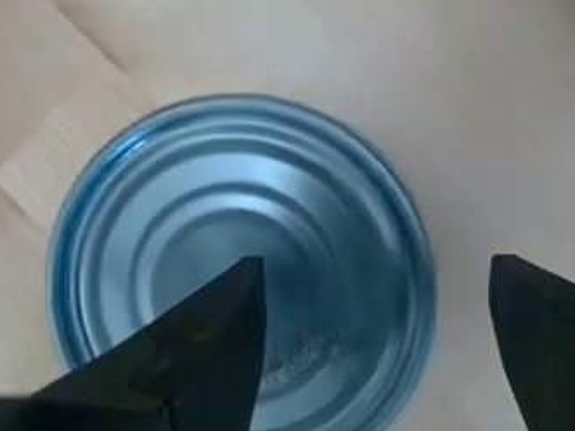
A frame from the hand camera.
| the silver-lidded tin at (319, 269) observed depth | 103 millimeters. |
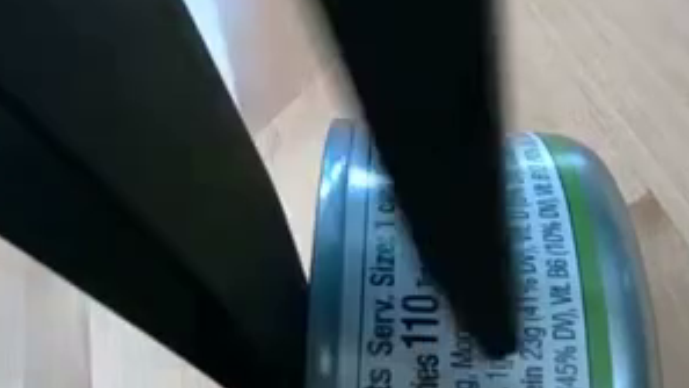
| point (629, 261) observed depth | 74 millimeters. |
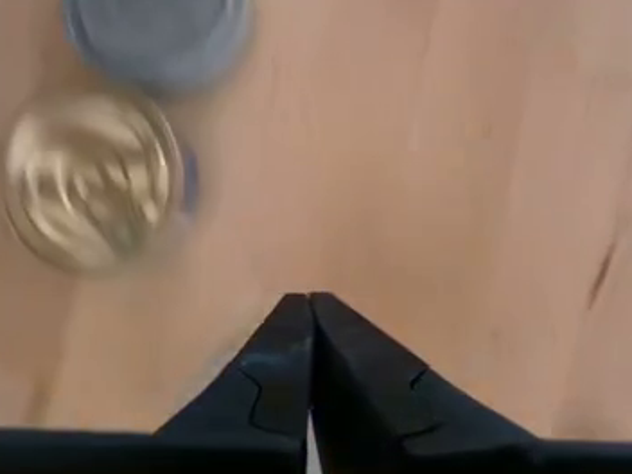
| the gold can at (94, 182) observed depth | 242 millimeters. |
